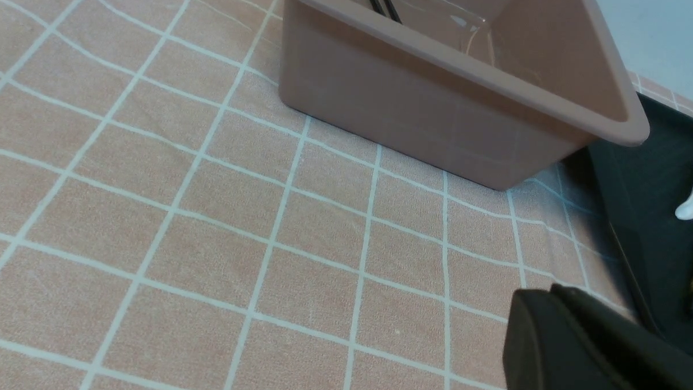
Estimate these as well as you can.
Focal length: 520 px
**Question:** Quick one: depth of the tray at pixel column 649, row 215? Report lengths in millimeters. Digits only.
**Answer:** 390

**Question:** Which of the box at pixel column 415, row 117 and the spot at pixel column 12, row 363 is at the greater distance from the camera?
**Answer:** box at pixel column 415, row 117

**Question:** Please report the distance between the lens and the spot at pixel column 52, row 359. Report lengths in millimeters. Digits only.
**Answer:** 180

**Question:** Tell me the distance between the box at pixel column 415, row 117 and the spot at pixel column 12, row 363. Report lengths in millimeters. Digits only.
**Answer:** 217

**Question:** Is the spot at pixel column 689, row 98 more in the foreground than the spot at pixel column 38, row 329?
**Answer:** No

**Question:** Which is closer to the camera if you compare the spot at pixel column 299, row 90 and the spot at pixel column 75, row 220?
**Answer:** spot at pixel column 75, row 220

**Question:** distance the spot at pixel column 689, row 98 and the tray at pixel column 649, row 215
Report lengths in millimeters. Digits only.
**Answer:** 273

